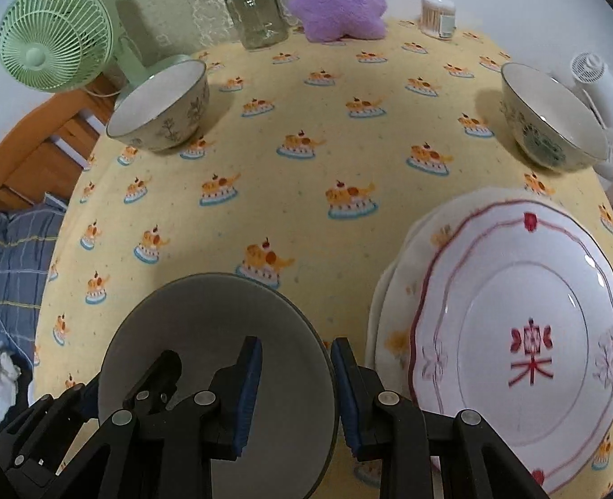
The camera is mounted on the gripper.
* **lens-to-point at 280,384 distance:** 12.0 centimetres.
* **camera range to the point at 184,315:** 13.3 centimetres.
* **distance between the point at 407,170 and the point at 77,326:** 35.3 centimetres.
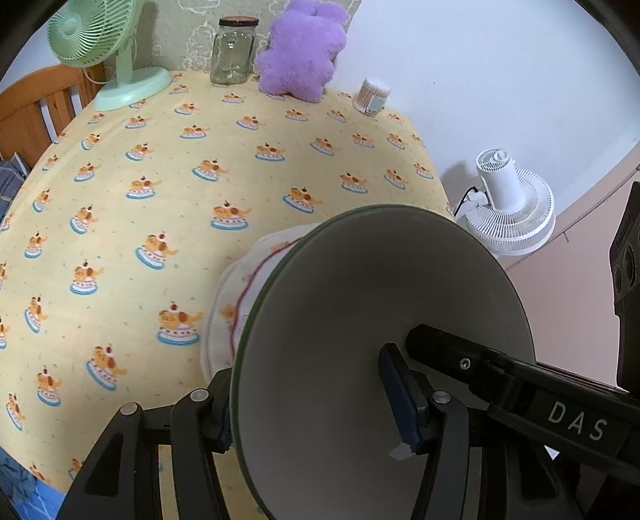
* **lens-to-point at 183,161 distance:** 25.8 centimetres.
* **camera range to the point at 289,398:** 8.4 centimetres.
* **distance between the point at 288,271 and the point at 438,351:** 7.6 centimetres.
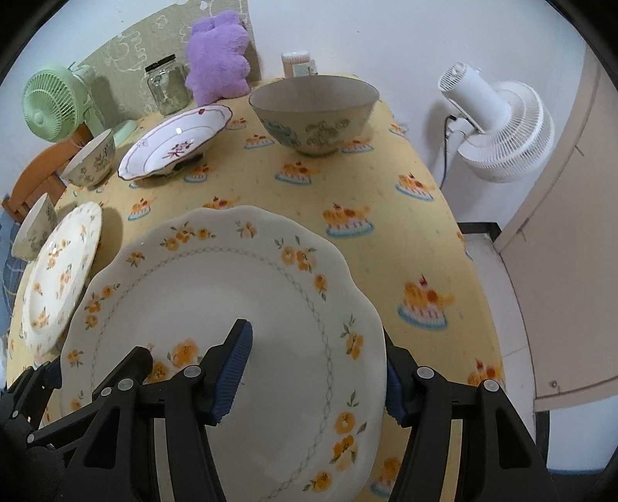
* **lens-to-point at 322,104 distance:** 22.5 centimetres.
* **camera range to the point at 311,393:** 10.2 centimetres.
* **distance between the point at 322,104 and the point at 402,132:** 11.3 centimetres.
